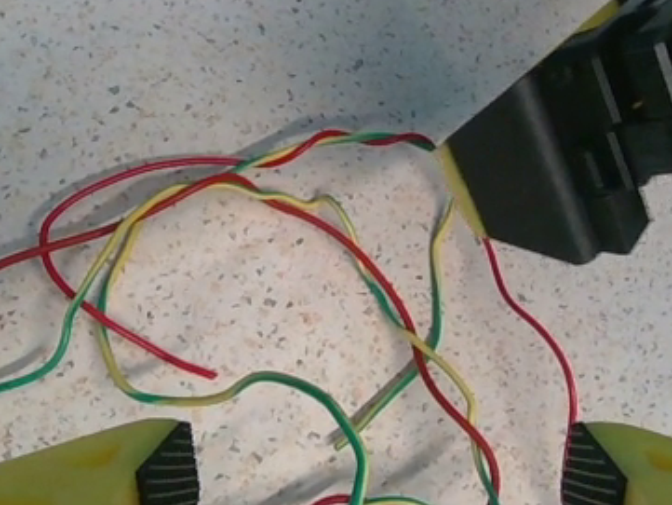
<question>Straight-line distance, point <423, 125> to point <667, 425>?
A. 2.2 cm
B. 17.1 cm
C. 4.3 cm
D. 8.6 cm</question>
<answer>B</answer>
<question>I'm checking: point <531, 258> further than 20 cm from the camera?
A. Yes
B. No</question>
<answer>A</answer>
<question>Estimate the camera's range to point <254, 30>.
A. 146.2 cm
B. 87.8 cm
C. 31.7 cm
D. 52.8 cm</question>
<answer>C</answer>
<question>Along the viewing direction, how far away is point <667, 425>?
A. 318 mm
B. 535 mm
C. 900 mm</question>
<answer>A</answer>
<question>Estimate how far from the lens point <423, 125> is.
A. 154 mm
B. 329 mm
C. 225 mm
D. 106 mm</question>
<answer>B</answer>
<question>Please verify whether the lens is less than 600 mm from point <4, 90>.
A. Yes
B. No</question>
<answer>A</answer>
